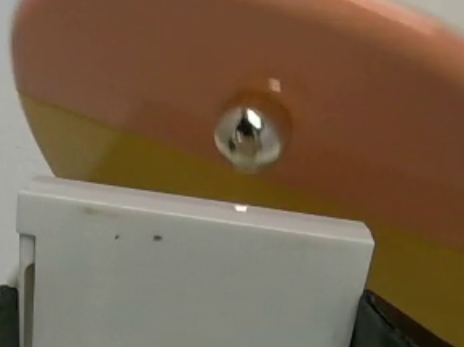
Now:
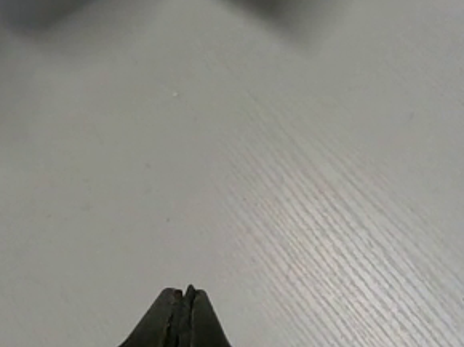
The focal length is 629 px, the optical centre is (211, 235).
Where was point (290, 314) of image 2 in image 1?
out of view
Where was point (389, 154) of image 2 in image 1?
out of view
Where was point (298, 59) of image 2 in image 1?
out of view
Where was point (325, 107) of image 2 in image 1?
out of view
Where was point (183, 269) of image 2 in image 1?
out of view
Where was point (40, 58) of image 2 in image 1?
out of view
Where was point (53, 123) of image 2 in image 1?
out of view
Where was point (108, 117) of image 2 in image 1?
out of view
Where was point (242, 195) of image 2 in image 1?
out of view
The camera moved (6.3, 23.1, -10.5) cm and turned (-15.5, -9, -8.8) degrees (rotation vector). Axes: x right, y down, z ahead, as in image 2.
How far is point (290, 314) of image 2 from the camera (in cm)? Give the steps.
Same point in image 1: out of view, so can't triangulate
Estimated depth ~ 38.0 cm
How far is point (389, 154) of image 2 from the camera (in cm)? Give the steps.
Same point in image 1: out of view, so can't triangulate
Estimated depth ~ 39.6 cm
